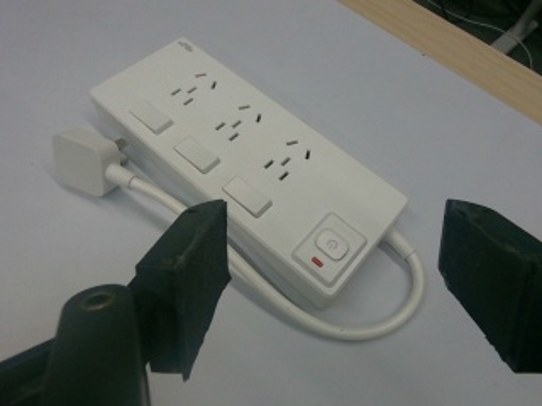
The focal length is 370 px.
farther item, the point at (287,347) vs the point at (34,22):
the point at (34,22)
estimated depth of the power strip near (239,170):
23.4 centimeters
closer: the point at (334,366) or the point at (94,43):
the point at (334,366)
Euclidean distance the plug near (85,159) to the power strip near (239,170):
9.1 centimeters
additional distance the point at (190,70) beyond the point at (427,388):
7.9 centimeters
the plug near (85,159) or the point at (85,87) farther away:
the point at (85,87)
